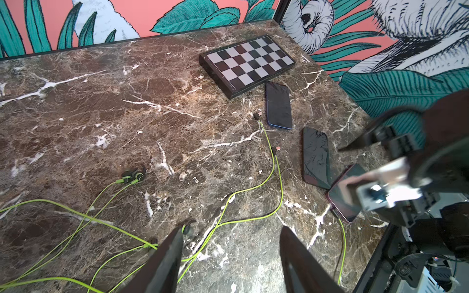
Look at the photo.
Measured from the fingertips in the gripper frame, the checkerboard at (243,64) lies 3.6 centimetres right, 6.1 centimetres up and 44.2 centimetres forward.
The approach depth from the fingertips to the dark phone at (277,92) is about 42.6 centimetres.
Measured left/right from the fingertips, the dark phone at (277,92) sits 13.7 centimetres right.
